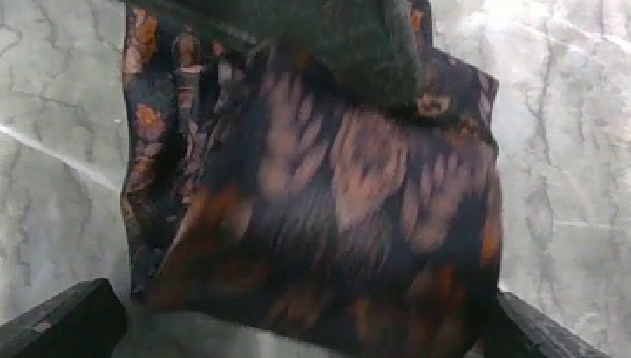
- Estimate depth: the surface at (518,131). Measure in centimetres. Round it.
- 16 cm
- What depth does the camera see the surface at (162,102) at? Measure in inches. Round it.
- 6 in
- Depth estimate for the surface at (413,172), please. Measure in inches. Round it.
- 5 in
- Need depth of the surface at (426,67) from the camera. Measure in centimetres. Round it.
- 14 cm
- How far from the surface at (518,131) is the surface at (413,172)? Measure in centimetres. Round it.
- 5 cm
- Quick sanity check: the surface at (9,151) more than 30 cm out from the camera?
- No
